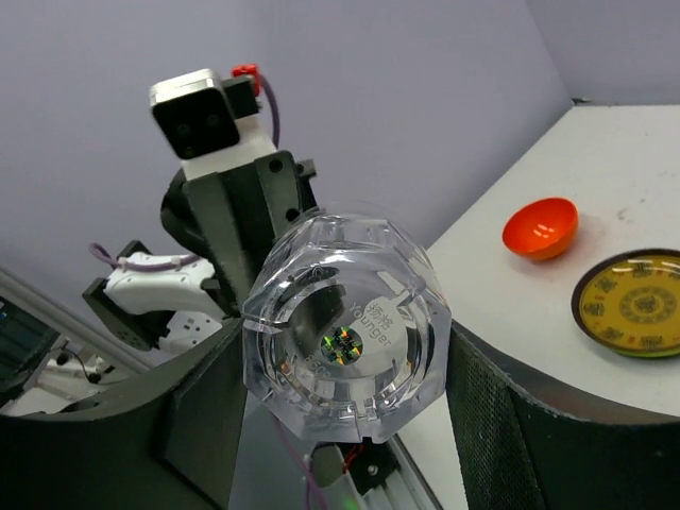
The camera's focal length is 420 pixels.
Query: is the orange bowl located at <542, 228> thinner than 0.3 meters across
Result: Yep
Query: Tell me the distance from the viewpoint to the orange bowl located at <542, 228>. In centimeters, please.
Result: That's 65.4 centimeters.
